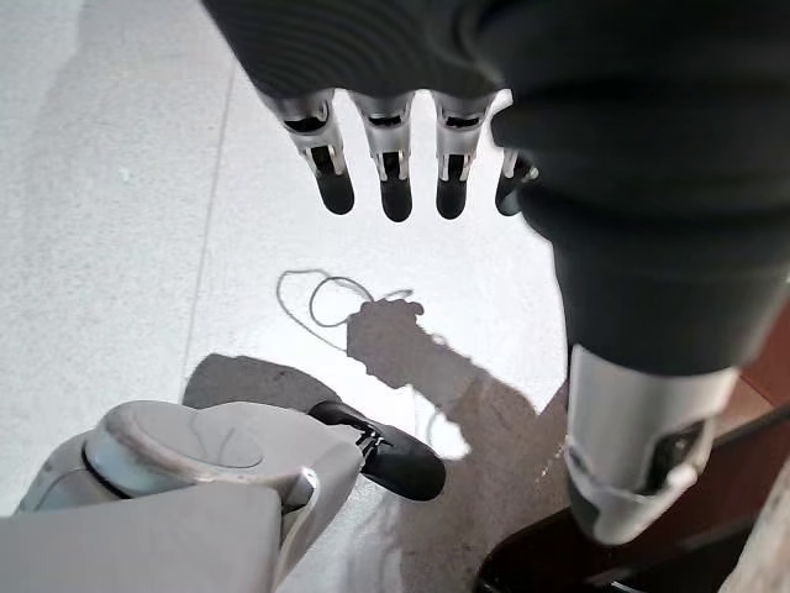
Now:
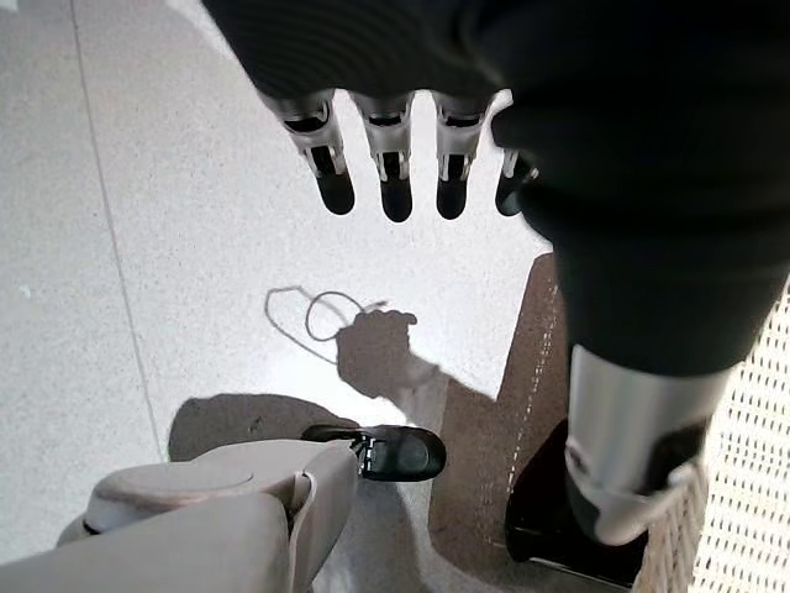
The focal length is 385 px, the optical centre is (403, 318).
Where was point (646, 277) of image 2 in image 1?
on the gripper
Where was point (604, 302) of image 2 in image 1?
on the gripper
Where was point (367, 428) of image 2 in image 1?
[375, 422]
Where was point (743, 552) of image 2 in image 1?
out of view
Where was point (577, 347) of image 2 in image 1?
on the gripper
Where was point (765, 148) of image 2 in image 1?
on the gripper
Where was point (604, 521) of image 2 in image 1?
on the gripper
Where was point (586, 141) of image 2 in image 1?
on the gripper
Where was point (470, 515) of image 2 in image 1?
[445, 551]
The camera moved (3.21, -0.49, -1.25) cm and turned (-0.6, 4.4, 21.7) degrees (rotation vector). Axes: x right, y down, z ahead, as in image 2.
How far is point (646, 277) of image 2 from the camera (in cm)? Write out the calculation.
Same point in image 1: it moves with the camera, so can't triangulate
Estimated depth: about 5.9 cm
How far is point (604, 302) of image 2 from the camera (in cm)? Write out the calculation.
Same point in image 1: it moves with the camera, so can't triangulate
Estimated depth: about 6.5 cm
